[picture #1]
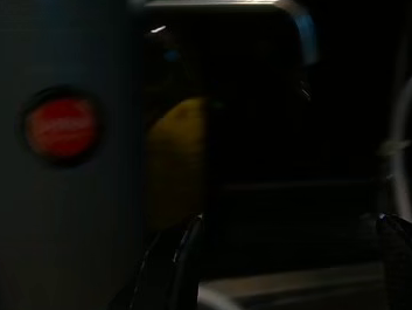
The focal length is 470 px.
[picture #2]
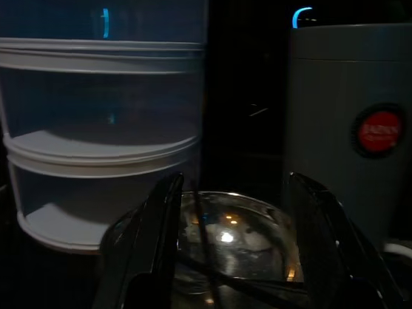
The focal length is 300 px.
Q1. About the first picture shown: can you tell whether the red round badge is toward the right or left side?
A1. left

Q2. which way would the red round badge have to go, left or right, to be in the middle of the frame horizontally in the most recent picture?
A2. left

